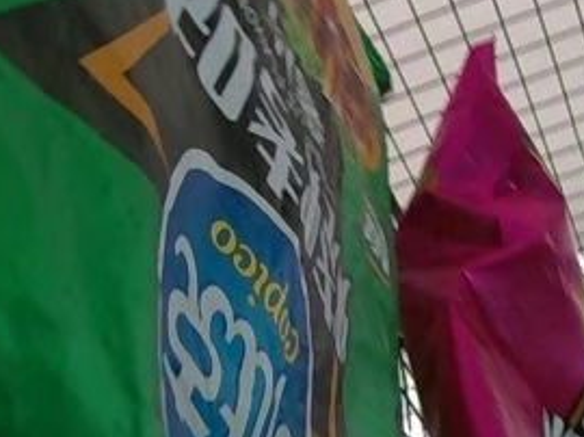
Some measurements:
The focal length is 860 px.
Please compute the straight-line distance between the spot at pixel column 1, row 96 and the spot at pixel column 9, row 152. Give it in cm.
0.5 cm.
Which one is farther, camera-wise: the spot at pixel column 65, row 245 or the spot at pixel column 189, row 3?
The spot at pixel column 189, row 3.
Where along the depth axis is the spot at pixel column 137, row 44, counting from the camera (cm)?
9.1 cm.
